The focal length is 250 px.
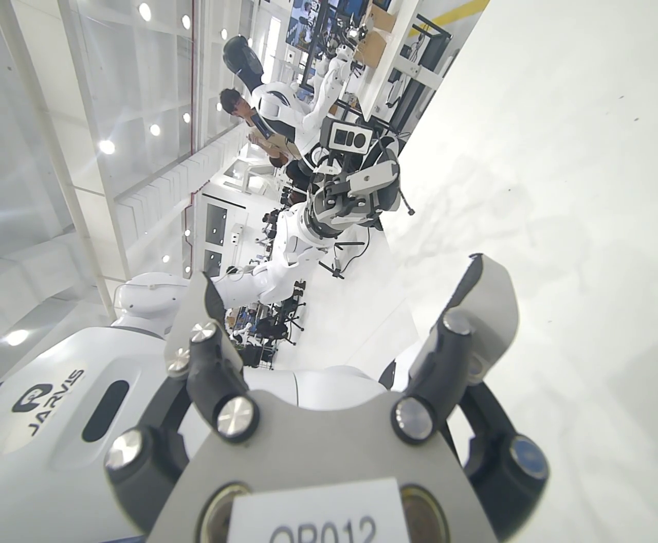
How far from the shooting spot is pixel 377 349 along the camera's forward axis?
176.4 centimetres

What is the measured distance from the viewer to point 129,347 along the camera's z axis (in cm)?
36.2

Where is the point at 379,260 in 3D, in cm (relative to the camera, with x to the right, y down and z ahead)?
(42.7, 0.2, 208.3)

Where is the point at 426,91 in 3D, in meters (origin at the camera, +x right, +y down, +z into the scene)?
(0.886, -1.589, 2.161)

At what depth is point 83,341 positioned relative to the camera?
352 millimetres

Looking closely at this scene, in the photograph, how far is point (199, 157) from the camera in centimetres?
488.9

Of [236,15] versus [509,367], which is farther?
[236,15]

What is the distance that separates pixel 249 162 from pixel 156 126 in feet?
6.228

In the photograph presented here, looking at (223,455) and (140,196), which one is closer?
(223,455)

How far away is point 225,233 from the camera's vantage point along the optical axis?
5720 millimetres

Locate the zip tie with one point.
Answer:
[406,202]

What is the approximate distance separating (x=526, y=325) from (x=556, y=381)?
45mm

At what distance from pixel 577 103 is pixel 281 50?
19.687 feet

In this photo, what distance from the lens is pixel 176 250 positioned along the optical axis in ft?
17.972

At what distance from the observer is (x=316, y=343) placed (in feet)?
10.581

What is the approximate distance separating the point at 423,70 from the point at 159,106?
4.736 m

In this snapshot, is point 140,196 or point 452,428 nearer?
point 452,428

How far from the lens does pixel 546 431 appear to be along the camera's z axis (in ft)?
0.543
